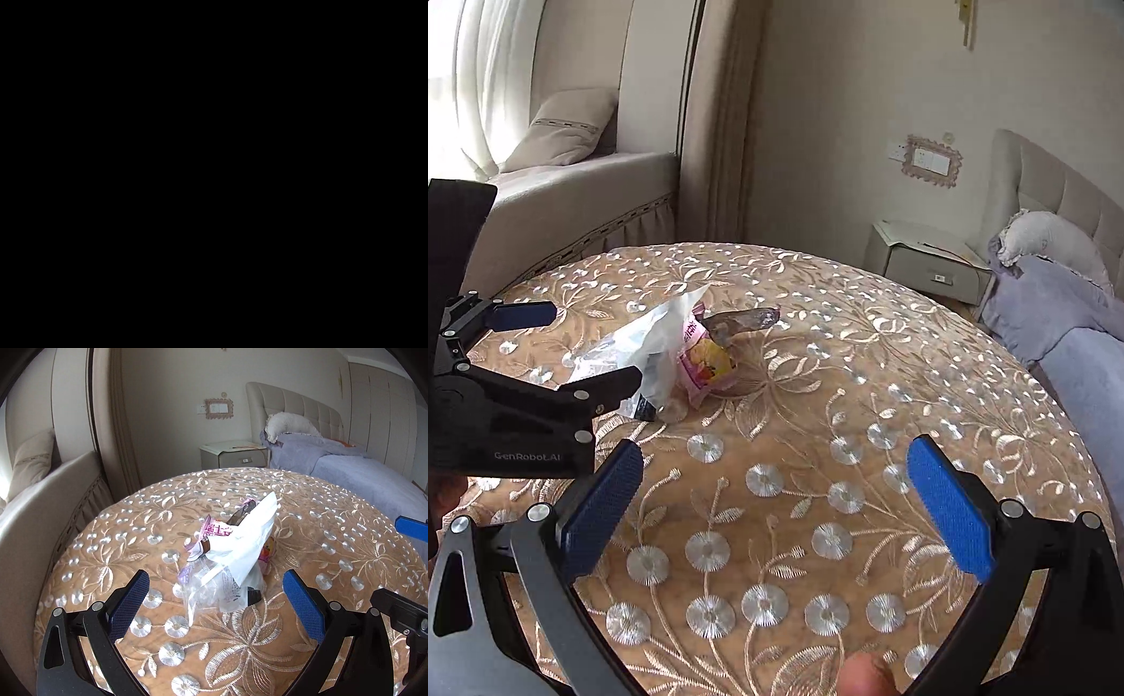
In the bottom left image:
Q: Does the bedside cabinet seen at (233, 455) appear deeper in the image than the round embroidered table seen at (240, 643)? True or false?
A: True.
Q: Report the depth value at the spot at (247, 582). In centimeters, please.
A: 13.7 cm.
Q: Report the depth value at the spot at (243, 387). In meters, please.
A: 1.086 m.
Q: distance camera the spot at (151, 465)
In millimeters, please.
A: 1216 mm.
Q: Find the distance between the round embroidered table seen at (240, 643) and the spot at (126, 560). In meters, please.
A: 0.179 m.
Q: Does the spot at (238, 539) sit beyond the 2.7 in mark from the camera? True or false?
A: True.
